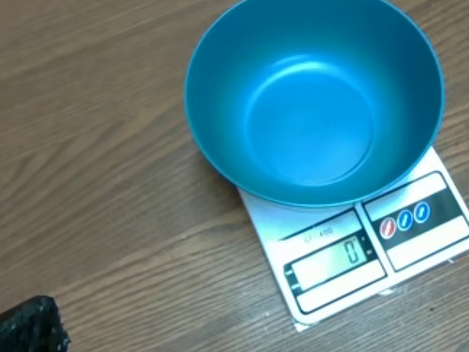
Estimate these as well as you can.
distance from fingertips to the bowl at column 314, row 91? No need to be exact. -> approximately 29 centimeters
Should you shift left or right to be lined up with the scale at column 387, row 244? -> right
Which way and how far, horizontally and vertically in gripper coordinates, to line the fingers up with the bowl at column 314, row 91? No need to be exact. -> right: 2 centimeters, down: 5 centimeters
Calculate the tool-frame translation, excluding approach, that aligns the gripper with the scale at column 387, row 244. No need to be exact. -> right: 7 centimeters, down: 14 centimeters
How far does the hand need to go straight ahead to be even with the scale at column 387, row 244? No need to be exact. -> approximately 21 centimeters
